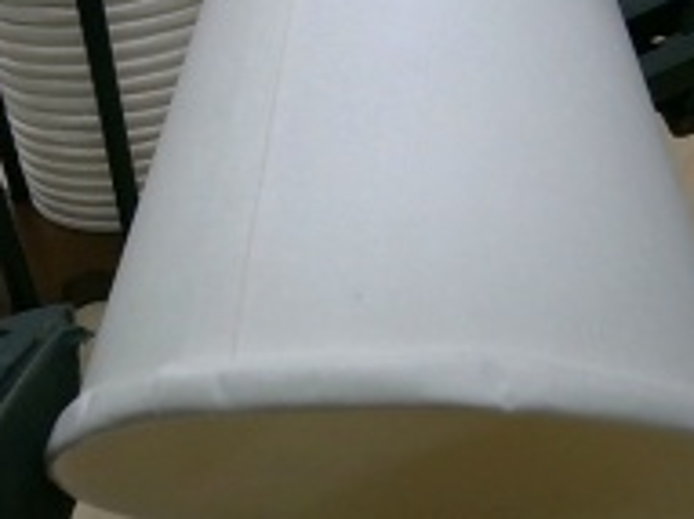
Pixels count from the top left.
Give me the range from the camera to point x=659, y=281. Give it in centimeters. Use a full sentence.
The camera sees point x=659, y=281 at a depth of 6.6 centimeters.

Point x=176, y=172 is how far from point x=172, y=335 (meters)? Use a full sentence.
distance from point x=172, y=335 to point x=176, y=172 is roughly 0.021 meters

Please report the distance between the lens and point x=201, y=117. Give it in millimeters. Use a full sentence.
Point x=201, y=117 lies at roughly 78 millimeters from the camera.

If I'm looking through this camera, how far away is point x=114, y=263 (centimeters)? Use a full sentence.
The camera sees point x=114, y=263 at a depth of 22.8 centimeters.

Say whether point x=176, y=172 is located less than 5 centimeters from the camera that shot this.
No.

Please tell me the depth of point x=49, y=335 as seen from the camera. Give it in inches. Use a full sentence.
The range from the camera to point x=49, y=335 is 3.3 inches.

